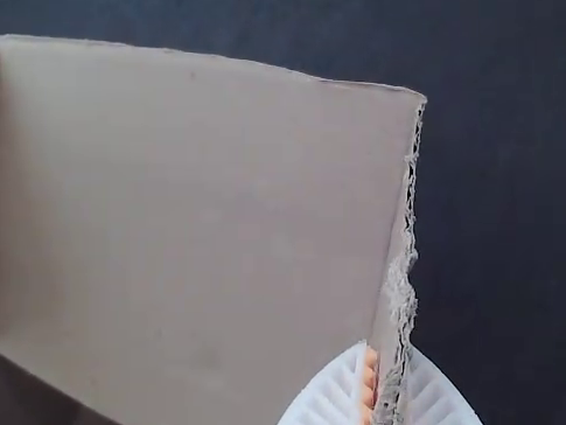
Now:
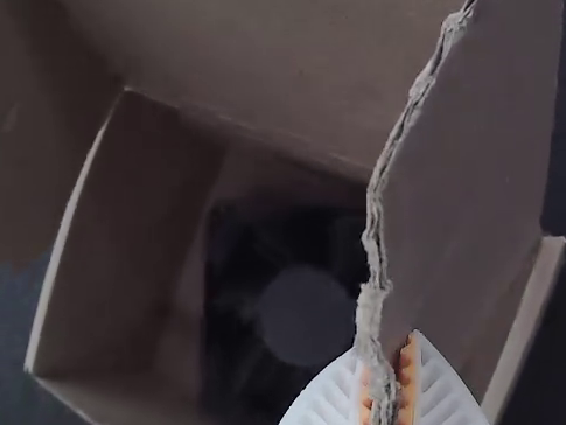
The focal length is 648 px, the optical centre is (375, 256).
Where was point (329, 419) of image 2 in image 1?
moved
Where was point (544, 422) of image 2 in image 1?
out of view
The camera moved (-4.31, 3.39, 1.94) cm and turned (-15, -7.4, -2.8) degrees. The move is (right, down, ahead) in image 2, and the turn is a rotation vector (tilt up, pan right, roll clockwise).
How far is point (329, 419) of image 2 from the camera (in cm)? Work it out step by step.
In image 1: it moved, so can't triangulate
Estimated depth ≈ 12.2 cm
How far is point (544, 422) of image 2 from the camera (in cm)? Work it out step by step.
In image 1: out of view, so can't triangulate
Estimated depth ≈ 25.3 cm
